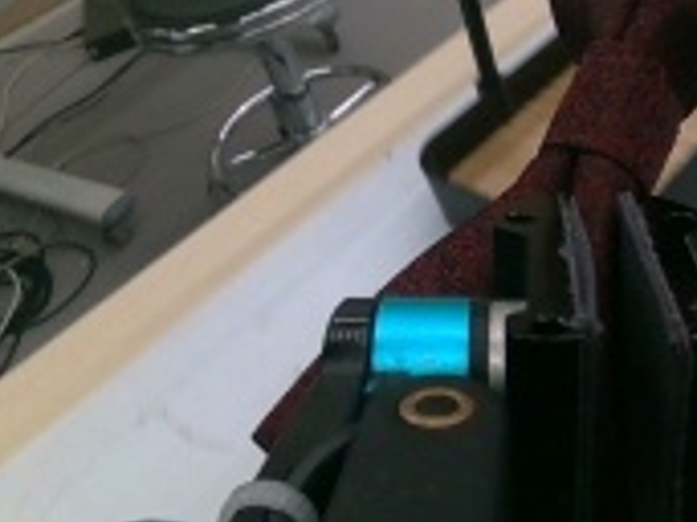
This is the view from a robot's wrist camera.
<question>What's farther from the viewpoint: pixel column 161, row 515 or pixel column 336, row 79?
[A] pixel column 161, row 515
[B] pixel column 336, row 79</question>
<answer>B</answer>
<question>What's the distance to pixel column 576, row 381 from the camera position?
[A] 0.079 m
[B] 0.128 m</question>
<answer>A</answer>
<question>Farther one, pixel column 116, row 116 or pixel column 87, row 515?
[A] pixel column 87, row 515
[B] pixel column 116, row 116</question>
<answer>B</answer>
